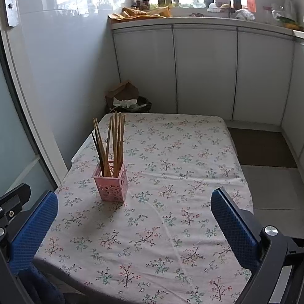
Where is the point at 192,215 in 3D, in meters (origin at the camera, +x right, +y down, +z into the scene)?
(0.109, 0.168, 0.479)

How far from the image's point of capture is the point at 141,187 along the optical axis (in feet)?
1.89

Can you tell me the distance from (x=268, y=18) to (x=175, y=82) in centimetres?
107.1

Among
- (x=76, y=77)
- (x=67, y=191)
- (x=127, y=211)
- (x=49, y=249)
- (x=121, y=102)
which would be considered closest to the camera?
(x=49, y=249)

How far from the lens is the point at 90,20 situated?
2.642 feet

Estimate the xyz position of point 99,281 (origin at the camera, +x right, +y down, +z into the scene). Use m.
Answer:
(-0.109, 0.291, 0.344)

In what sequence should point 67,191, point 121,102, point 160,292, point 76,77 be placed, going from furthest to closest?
point 121,102 > point 76,77 > point 67,191 > point 160,292

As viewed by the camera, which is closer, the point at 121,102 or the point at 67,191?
the point at 67,191

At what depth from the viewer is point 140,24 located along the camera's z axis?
984 mm

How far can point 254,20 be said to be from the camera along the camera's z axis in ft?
3.56

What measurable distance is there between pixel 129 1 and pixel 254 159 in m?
1.54

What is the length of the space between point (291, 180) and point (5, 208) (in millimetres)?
1214

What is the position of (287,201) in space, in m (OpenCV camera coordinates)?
(0.709, 0.267, 0.783)

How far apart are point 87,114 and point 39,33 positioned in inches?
19.88

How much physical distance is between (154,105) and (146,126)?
0.55 meters

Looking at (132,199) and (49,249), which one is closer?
(49,249)

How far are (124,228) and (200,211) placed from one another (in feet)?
0.67

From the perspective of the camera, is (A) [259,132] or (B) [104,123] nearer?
(B) [104,123]

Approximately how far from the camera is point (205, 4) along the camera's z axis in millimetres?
1220

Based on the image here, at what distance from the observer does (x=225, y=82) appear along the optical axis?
1.11m

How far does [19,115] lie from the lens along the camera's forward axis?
42.2cm

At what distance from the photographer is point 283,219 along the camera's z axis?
71.5 centimetres

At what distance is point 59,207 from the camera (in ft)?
1.66
